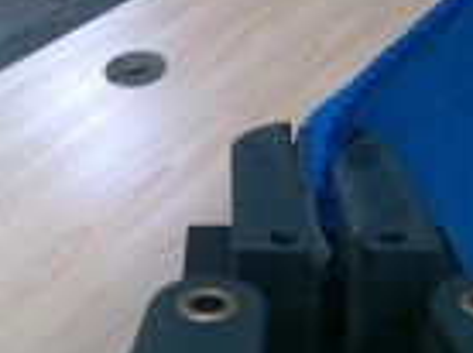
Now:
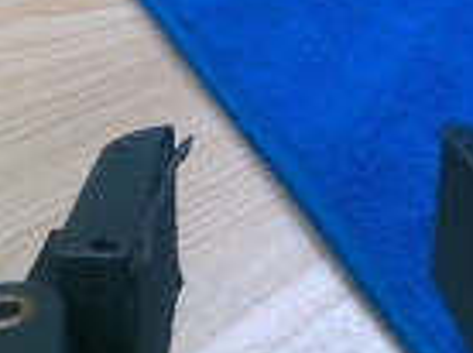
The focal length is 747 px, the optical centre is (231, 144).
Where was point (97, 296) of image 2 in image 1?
on the gripper
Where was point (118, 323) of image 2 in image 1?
on the gripper
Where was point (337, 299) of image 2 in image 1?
out of view
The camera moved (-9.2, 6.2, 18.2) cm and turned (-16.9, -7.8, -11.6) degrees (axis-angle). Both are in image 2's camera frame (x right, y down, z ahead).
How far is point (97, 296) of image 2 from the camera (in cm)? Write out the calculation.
Match in image 1: it moves with the camera, so can't triangulate
Depth ≈ 7.4 cm
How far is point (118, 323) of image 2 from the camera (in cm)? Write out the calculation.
Match in image 1: it moves with the camera, so can't triangulate
Depth ≈ 7.5 cm
